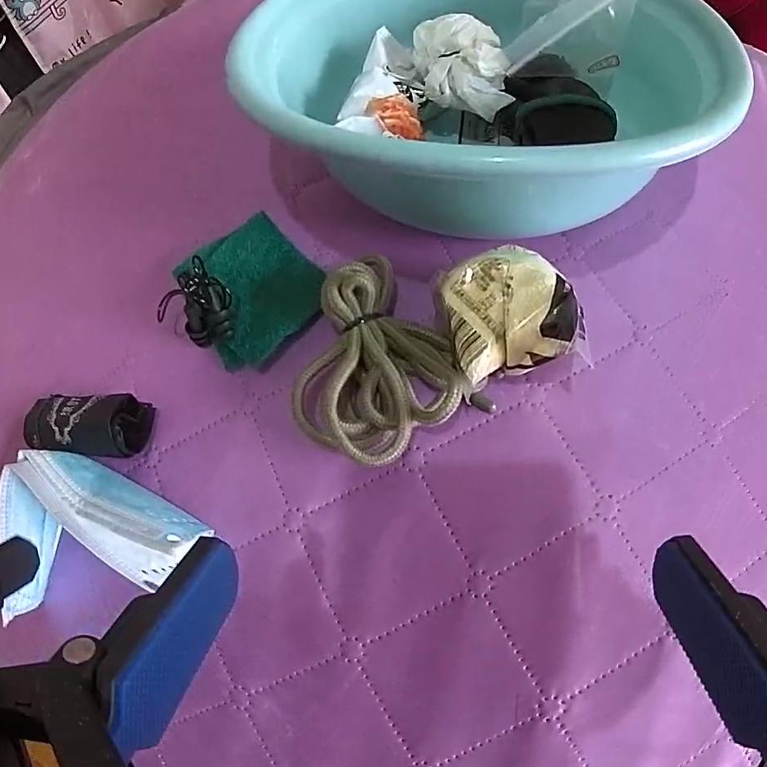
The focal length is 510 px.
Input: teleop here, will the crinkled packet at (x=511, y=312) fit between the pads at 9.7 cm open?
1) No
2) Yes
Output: 2) Yes
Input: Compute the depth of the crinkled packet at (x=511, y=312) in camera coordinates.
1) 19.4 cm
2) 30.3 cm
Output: 1) 19.4 cm
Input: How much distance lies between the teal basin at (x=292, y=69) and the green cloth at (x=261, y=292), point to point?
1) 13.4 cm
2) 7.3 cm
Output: 1) 13.4 cm
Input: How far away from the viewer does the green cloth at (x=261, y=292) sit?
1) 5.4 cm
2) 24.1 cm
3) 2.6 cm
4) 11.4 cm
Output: 2) 24.1 cm
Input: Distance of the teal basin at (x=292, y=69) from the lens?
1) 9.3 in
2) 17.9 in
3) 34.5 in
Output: 1) 9.3 in
